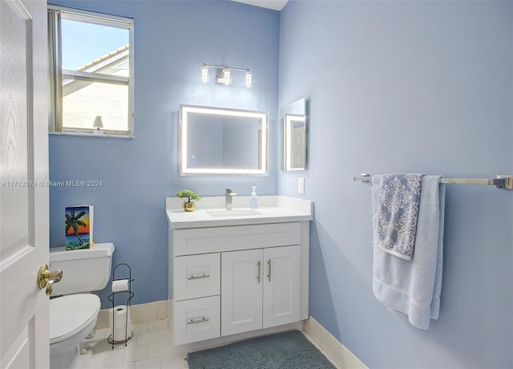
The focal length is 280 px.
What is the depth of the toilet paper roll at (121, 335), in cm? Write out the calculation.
Edge pixels: (113, 334), (132, 334)
Actual span ≈ 12.7 cm
Span in pixels = 132 - 113 = 19 px
Depth = focal length · actual span / span in pixels = 280 · 12.7 / 19 = 187.2 cm
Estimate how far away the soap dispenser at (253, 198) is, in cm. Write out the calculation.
Edge pixels: (253, 186), (253, 208)
Actual span ≈ 19.1 cm
Span in pixels = 208 - 186 = 22 px
Depth = focal length · actual span / span in pixels = 280 · 19.1 / 22 = 243.1 cm
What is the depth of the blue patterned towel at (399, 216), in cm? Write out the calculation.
Edge pixels: (402, 173), (393, 255)
Actual span ≈ 35.3 cm
Span in pixels = √((402 - 393)² + (255 - 173)²) = 82 px
Depth = focal length · actual span / span in pixels = 280 · 35.3 / 82 = 120.5 cm
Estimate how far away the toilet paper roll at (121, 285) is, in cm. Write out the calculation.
Edge pixels: (111, 286), (128, 286)
Actual span ≈ 11.7 cm
Span in pixels = 128 - 111 = 17 px
Depth = focal length · actual span / span in pixels = 280 · 11.7 / 17 = 192.7 cm
